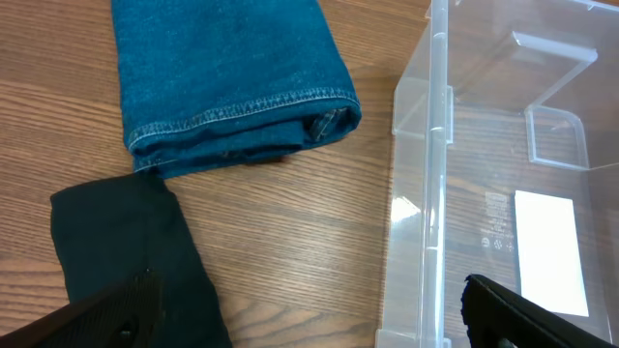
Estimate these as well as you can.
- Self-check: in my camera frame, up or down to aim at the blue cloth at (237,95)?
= up
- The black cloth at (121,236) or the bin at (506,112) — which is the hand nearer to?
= black cloth
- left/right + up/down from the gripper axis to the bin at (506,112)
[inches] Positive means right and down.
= [9.5, 1.1]
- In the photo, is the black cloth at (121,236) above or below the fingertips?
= above
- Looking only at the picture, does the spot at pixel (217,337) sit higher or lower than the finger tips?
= lower
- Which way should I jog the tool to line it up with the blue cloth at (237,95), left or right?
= left
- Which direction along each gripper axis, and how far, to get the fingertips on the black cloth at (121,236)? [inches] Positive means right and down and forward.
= [-6.1, 3.4, 5.4]
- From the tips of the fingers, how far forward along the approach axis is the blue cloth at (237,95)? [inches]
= 7.9
